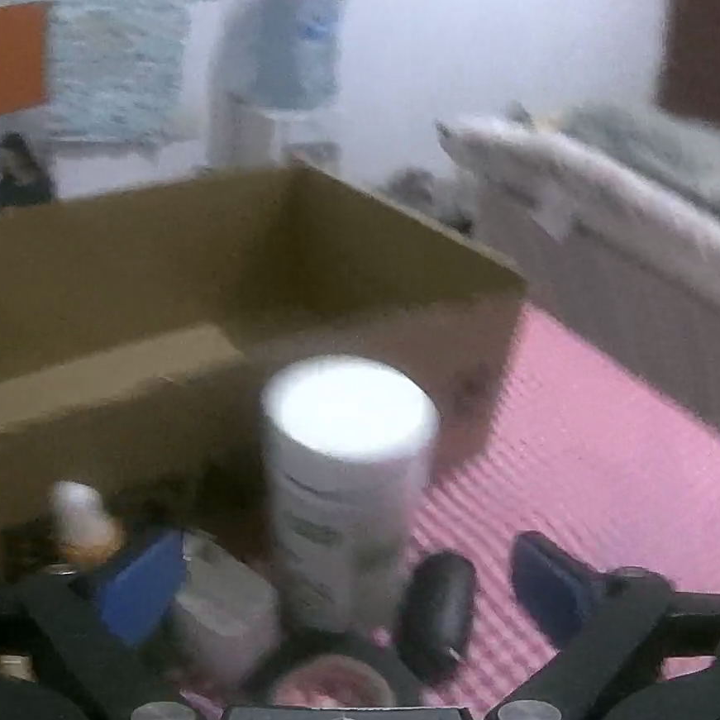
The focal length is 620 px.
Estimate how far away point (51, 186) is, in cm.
103.5
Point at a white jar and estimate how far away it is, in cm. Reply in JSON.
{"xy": [345, 485], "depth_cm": 17.4}
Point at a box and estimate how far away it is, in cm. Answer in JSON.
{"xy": [146, 310], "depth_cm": 39.3}
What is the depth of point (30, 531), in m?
0.19
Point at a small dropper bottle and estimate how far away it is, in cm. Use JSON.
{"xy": [79, 522], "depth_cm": 16.7}
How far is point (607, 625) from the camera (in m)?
0.08
